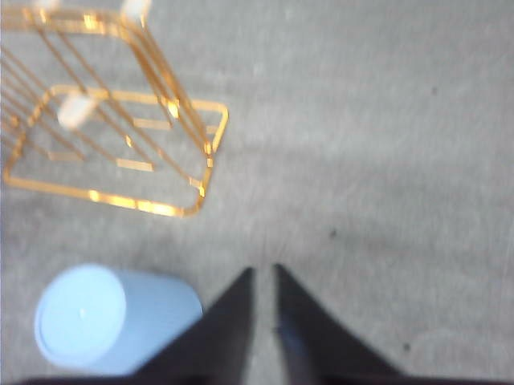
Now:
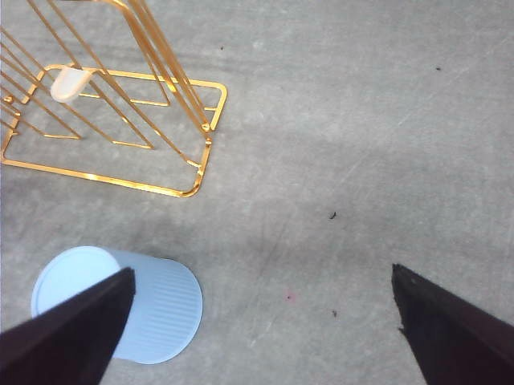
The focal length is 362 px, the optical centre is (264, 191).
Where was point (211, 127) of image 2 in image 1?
[213, 148]
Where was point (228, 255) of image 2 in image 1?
[229, 273]
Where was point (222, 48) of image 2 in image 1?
[223, 71]
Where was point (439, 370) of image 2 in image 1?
on the gripper
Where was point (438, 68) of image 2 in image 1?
[433, 91]
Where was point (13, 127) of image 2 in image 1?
[18, 149]
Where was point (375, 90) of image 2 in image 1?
[372, 111]
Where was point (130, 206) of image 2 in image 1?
[132, 225]
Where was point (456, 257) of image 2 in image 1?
[456, 275]
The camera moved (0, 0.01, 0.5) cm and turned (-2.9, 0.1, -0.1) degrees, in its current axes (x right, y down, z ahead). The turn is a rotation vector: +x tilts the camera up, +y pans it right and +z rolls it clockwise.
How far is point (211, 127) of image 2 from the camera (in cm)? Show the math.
In image 1: (213, 148)
Lens distortion: small
Without the rotation = (213, 148) rotated by (2.9, -0.1, 0.1) degrees = (212, 129)
Parallax in y = 129 - 127 = 2 px, too small to triangulate
Estimated depth ≈ 36.2 cm
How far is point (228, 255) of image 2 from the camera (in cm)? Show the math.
In image 1: (229, 273)
Lens distortion: small
Without the rotation = (229, 273) rotated by (2.9, -0.1, 0.1) degrees = (229, 254)
Parallax in x = 229 - 228 = 1 px, too small to triangulate
Estimated depth ≈ 31.5 cm
